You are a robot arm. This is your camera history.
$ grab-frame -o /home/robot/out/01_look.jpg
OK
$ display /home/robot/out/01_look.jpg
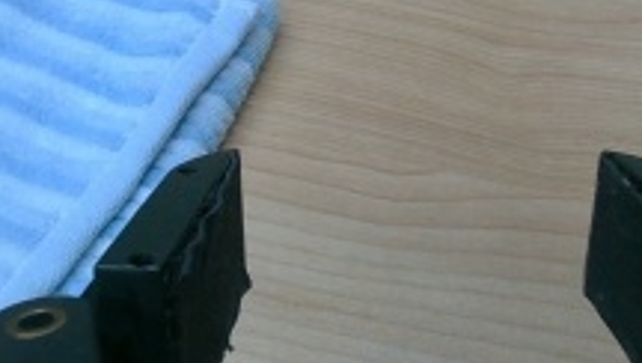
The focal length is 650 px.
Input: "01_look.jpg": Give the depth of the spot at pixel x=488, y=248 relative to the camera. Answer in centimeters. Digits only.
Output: 17.6
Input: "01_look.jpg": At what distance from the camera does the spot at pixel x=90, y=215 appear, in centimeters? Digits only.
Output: 17.7
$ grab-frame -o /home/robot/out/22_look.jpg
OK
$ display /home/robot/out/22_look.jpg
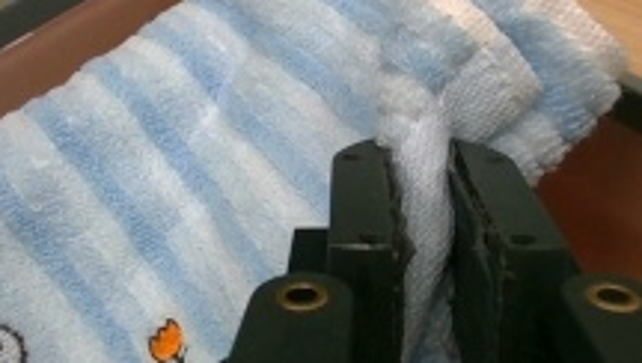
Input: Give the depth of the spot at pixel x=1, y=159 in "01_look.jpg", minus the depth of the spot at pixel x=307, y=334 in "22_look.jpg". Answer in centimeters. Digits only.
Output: 12.9
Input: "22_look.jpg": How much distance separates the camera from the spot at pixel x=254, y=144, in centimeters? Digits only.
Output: 14.8
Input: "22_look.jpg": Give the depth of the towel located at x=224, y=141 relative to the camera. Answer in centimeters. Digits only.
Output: 15.3
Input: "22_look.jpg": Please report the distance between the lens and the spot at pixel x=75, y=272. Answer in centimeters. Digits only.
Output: 13.9
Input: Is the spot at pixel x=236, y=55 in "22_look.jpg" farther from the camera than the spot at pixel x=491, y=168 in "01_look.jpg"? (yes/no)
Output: no
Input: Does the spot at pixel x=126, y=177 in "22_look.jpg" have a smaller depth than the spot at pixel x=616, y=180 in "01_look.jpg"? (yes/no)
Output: no
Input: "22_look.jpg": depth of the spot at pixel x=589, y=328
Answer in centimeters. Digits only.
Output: 6.3
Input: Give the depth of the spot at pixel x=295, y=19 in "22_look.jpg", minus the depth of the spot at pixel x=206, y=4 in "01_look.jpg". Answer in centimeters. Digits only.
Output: -5.9
